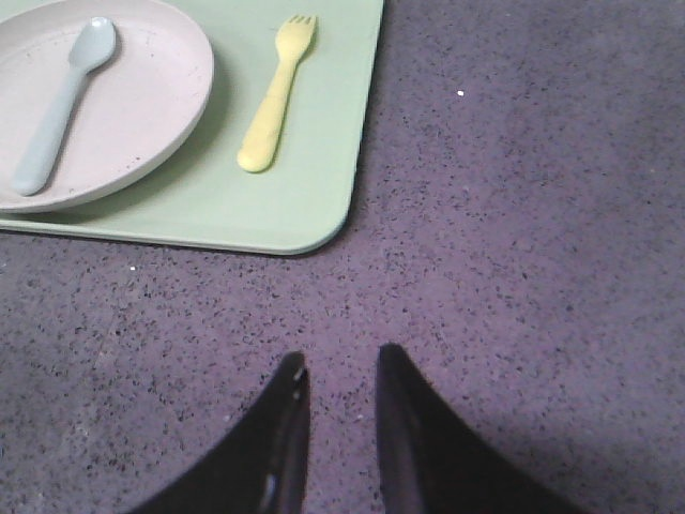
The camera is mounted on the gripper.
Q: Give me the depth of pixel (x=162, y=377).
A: I'd estimate 26.1 centimeters.
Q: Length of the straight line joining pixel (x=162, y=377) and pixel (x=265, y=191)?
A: Looks like 12.1 centimeters.
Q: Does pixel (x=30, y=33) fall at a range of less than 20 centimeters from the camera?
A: Nope
